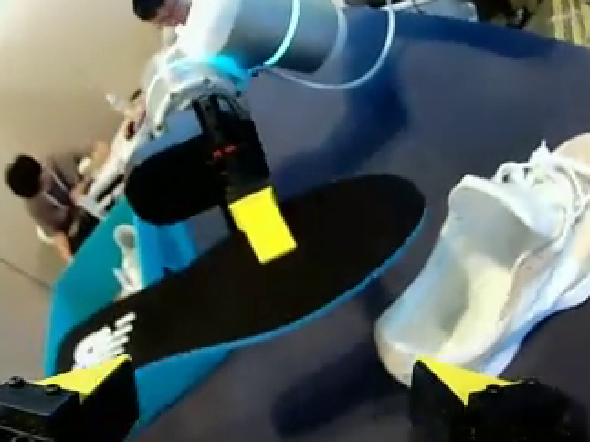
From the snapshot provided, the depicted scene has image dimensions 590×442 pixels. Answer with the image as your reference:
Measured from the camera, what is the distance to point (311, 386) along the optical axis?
1.310 feet

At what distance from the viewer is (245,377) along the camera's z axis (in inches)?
18.18

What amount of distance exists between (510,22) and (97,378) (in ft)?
7.058

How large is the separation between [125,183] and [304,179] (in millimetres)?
367

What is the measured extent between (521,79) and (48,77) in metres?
2.410

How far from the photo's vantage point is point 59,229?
2.007 m

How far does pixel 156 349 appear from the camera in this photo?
0.186m

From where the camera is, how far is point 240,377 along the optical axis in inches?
18.42

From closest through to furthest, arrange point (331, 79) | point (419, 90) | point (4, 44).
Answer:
point (419, 90) < point (331, 79) < point (4, 44)

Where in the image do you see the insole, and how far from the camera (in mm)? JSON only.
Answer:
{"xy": [243, 296], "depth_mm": 196}

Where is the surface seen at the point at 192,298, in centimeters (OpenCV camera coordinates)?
(-5.6, 4.3, 20.7)

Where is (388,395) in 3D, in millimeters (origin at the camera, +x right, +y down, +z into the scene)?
(92, 169, 342)

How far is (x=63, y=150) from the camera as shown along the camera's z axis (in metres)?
1.881

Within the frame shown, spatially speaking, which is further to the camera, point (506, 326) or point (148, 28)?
point (148, 28)

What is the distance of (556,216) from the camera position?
22.9cm

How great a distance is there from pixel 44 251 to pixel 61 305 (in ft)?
6.234

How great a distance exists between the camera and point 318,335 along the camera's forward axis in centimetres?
43.4

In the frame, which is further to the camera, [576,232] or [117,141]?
[117,141]
